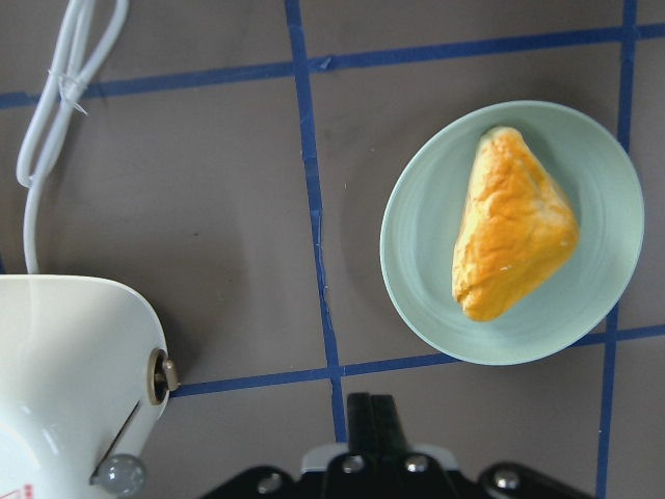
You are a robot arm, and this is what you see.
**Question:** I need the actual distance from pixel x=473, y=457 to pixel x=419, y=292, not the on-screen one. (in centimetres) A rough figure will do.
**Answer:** It comes to 17 cm.

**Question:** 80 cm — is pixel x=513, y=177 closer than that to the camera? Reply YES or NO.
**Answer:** YES

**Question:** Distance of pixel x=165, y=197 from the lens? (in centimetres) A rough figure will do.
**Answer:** Its depth is about 36 cm.

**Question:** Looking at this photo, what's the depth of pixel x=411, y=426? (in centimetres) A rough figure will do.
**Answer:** It's roughly 42 cm from the lens.

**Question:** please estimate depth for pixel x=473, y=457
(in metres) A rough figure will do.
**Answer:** The depth is 0.44 m.

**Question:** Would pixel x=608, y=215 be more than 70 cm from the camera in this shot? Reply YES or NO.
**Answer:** NO

